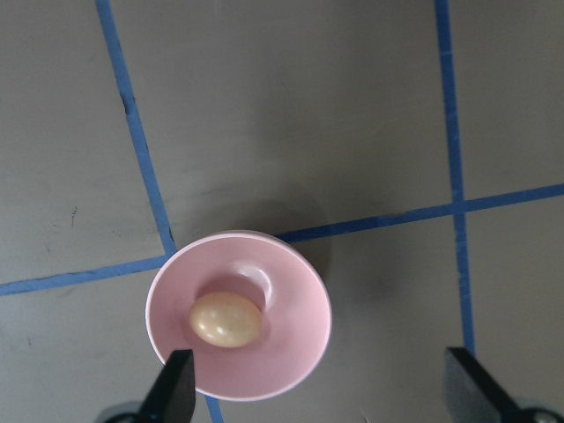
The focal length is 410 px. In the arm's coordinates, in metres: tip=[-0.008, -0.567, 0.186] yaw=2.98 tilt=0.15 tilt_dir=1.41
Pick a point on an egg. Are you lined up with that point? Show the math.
Egg: pixel (226, 319)
Going straight down, the gripper lands at: (299, 227)
Gap right in the image ≈ -0.060 m
Gap up in the image ≈ -0.068 m
Image right, in the arm's axes = (cos(yaw), sin(yaw)) = (cos(2.98), sin(2.98)) = (-0.987, 0.161)
Image up, in the arm's axes = (-sin(yaw), cos(yaw)) = (-0.161, -0.987)
Move = gap right × image right + gap up × image up = -0.060 × (-0.987, 0.161) + (-0.068) × (-0.161, -0.987) = (0.070, 0.057) m
New position = tip + move = (-0.008, -0.567) + (0.070, 0.057) = (0.062, -0.510) m
Length of the move = √(0.070² + 0.057²) = 0.090 m
Lined up (within 0.02 m)? 0.090 ≥ 0.02, so no
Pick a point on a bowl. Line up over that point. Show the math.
Bowl: pixel (251, 264)
Going straight down, the gripper lands at: (299, 227)
Gap right in the image ≈ -0.039 m
Gap up in the image ≈ -0.027 m
Image right, in the arm's axes = (cos(yaw), sin(yaw)) = (cos(2.98), sin(2.98)) = (-0.987, 0.161)
Image up, in the arm's axes = (-sin(yaw), cos(yaw)) = (-0.161, -0.987)
Move = gap right × image right + gap up × image up = -0.039 × (-0.987, 0.161) + (-0.027) × (-0.161, -0.987) = (0.043, 0.020) m
New position = tip + move = (-0.008, -0.567) + (0.043, 0.020) = (0.035, -0.547) m
Length of the move = √(0.043² + 0.020²) = 0.047 m
Lined up to begin with (within 0.02 m)? 0.047 ≥ 0.02, so no
